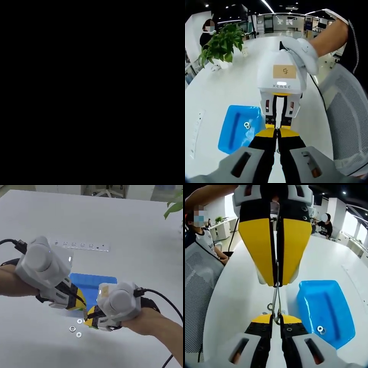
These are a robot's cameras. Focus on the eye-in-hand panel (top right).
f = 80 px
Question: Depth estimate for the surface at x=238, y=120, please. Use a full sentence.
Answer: The surface at x=238, y=120 lies at roughly 26.6 cm from the camera.

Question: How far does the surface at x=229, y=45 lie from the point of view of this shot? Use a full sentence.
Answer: Measured from the camera, the surface at x=229, y=45 is 39.3 cm away.

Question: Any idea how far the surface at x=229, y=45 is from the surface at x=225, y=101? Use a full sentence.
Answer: The vector from the surface at x=229, y=45 to the surface at x=225, y=101 has a length of 35.8 cm.

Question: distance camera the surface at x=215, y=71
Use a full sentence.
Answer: In this image, the depth of the surface at x=215, y=71 is roughly 55.2 cm.

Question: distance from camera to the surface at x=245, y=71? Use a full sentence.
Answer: From the lens, the surface at x=245, y=71 is about 48.4 cm away.

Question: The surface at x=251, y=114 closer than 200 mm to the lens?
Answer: Nope

